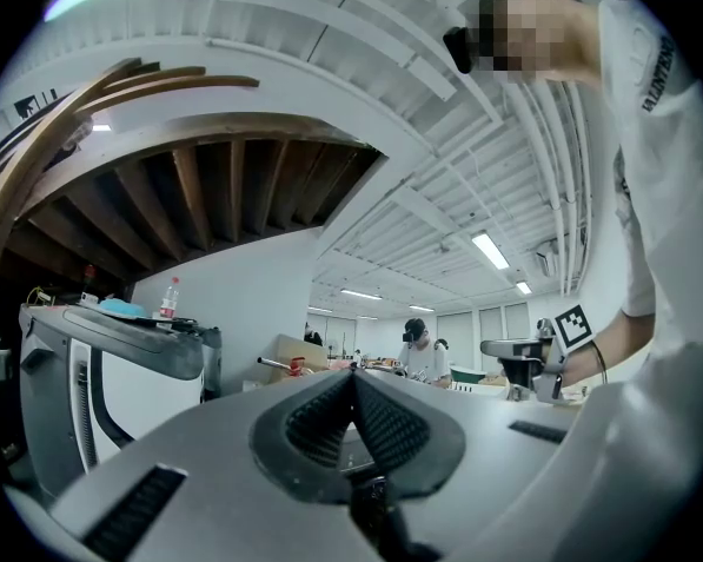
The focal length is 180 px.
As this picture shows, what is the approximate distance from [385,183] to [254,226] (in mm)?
1256

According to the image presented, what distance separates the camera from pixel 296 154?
39.66 inches

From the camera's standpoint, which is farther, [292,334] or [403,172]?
[292,334]

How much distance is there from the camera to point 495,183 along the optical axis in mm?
1356

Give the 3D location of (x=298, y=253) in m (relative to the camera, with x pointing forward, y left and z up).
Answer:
(1.982, 0.607, 0.313)

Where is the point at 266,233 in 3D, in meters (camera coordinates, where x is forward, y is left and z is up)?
(1.744, 0.895, 0.501)

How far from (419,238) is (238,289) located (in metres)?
2.370

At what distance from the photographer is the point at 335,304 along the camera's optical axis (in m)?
4.748

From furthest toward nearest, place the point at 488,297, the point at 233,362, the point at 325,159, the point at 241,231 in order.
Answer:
1. the point at 488,297
2. the point at 241,231
3. the point at 233,362
4. the point at 325,159

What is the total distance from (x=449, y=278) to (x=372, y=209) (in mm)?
2875

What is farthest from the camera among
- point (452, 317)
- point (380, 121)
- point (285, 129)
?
point (452, 317)

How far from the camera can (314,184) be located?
1427 millimetres

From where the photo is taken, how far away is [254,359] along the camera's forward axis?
151.3 cm

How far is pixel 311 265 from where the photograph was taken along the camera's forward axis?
209.6 cm

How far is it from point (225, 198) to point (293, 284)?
1128 millimetres

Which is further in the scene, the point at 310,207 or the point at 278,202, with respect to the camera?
the point at 310,207

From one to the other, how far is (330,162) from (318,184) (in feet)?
0.860

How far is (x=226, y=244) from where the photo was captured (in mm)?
1506

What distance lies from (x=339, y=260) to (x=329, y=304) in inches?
73.73

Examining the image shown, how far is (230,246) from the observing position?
1.527m

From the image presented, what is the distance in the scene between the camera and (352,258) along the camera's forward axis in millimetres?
3117

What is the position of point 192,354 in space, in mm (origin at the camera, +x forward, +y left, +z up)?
(454, 536, -247)

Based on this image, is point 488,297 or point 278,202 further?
point 488,297
